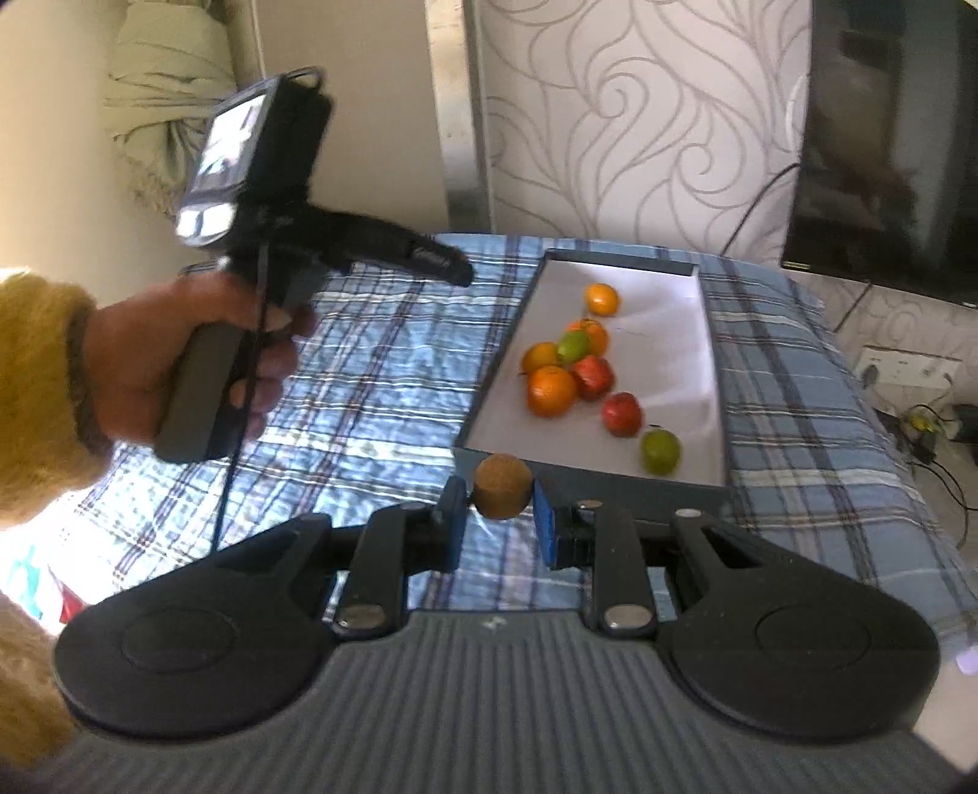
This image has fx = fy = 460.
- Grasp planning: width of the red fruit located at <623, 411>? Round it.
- Approx. 1 in.
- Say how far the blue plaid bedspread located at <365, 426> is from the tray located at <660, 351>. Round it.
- Approx. 10 in.
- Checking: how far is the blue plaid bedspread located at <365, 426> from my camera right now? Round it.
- Approx. 14 in.
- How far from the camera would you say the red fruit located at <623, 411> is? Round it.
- Approx. 12 in.
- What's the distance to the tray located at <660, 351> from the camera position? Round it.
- Approx. 16 in.
